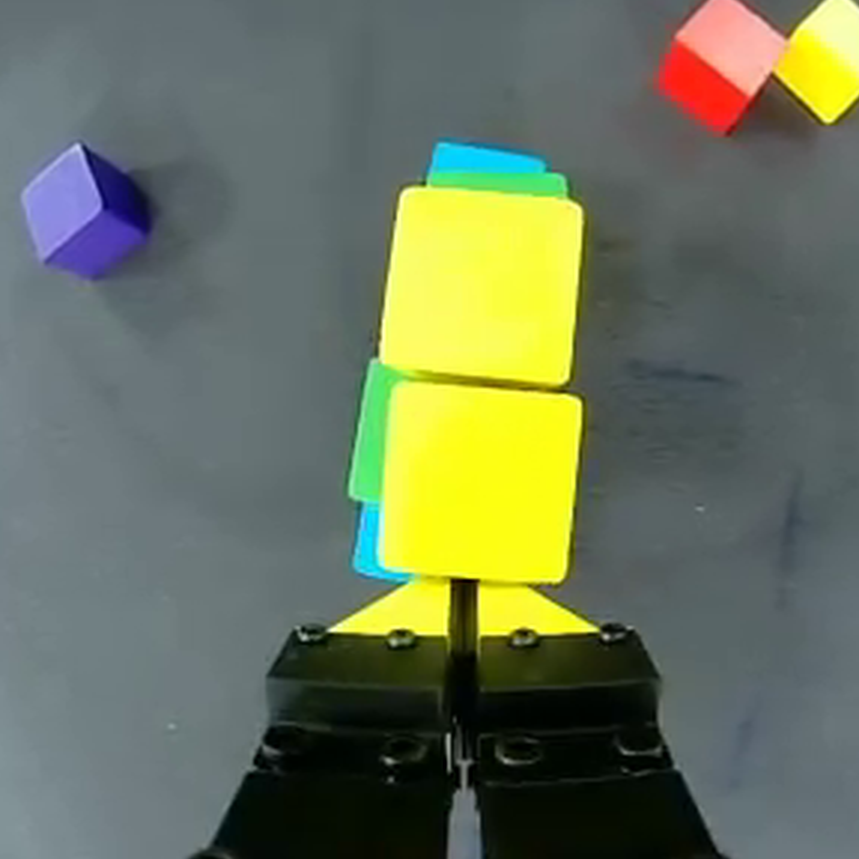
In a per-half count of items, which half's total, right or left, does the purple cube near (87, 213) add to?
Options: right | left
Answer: left
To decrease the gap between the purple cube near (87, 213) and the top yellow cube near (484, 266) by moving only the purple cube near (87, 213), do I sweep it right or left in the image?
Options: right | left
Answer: right
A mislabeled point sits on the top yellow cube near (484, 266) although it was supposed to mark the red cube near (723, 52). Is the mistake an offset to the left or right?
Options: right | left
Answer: left
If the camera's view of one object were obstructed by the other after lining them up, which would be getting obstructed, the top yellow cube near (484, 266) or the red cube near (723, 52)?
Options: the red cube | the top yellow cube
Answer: the red cube
